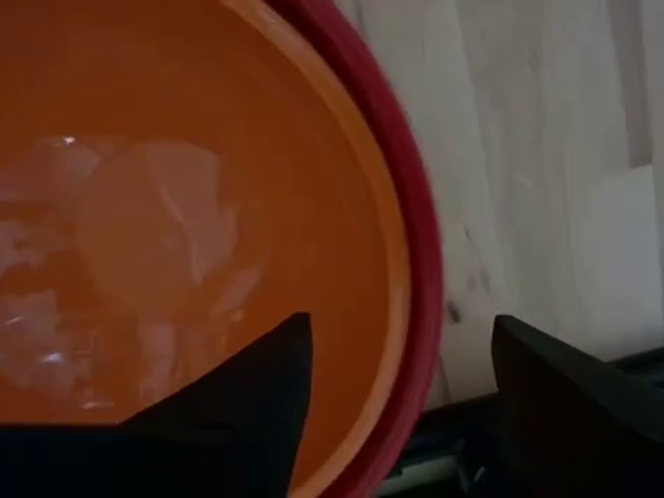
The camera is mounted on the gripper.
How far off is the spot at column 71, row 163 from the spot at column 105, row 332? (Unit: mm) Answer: 80 millimetres
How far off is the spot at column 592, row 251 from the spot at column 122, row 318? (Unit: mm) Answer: 254 millimetres
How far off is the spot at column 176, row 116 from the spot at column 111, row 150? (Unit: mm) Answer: 35 millimetres
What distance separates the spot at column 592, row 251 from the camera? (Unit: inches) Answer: 10 inches
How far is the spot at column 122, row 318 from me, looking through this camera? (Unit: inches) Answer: 9 inches
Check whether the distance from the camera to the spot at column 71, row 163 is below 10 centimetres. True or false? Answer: false
